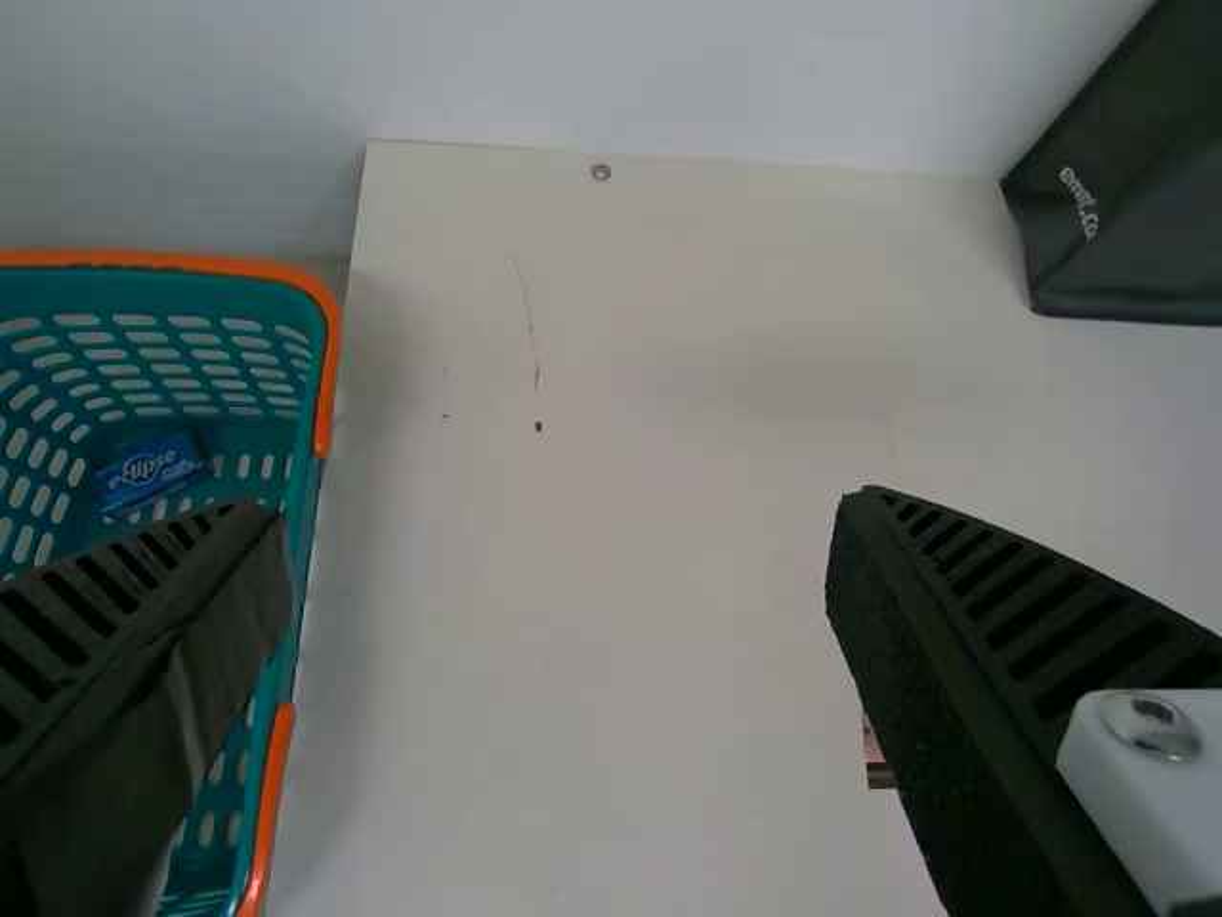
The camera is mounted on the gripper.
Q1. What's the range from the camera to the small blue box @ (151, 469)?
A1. 0.553 metres.

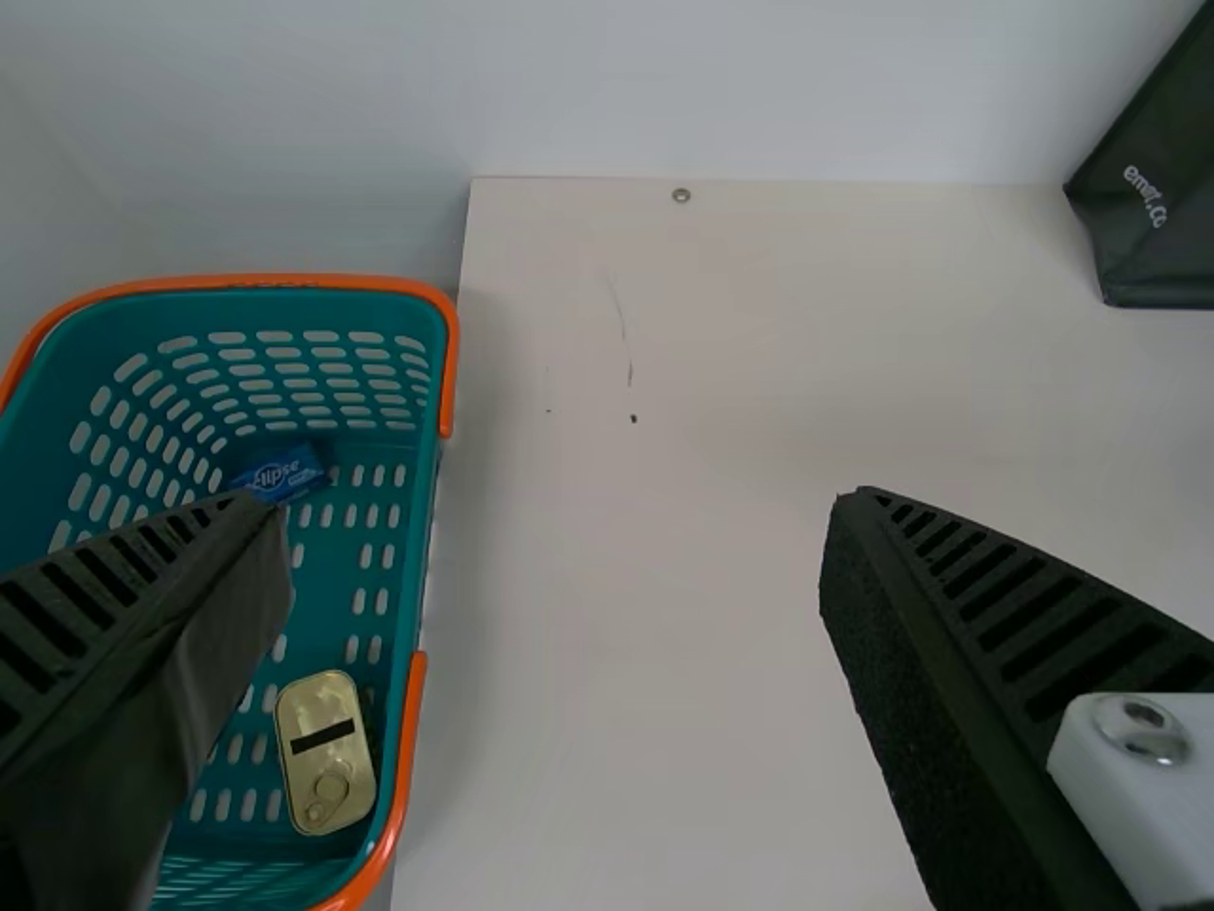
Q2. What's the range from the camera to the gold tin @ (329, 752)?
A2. 0.486 metres.

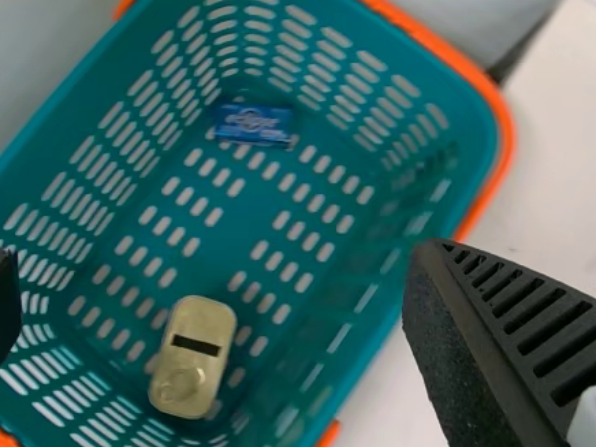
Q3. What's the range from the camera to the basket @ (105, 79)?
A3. 0.369 metres.

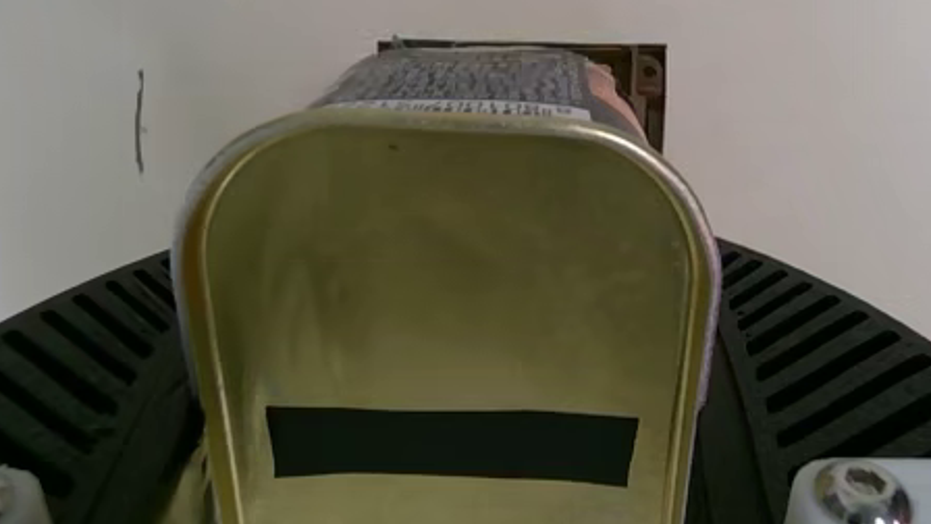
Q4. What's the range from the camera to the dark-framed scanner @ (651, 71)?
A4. 0.160 metres.

